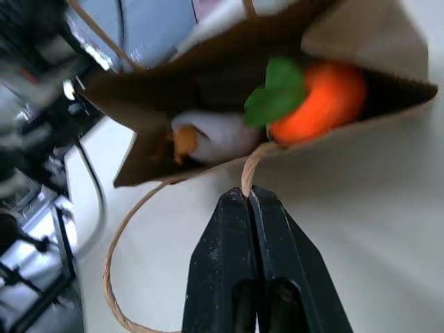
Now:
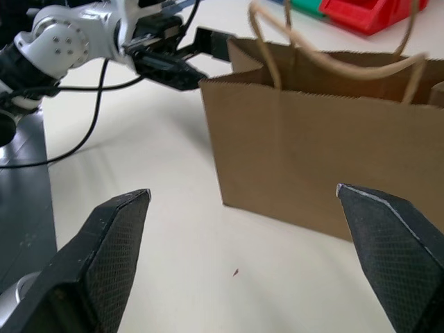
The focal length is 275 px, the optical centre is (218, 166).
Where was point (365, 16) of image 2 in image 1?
out of view
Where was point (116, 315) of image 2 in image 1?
on the gripper
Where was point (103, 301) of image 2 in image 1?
on the gripper
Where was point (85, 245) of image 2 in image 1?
on the gripper
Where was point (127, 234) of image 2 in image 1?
on the gripper
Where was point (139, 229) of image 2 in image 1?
on the gripper
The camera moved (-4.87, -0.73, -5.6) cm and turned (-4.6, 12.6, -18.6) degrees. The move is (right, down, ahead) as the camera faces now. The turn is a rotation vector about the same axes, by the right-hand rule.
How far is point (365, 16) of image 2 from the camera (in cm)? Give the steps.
In image 1: out of view, so can't triangulate
Estimated depth ≈ 45.5 cm
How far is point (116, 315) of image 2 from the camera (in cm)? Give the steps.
In image 1: it moves with the camera, so can't triangulate
Estimated depth ≈ 6.9 cm
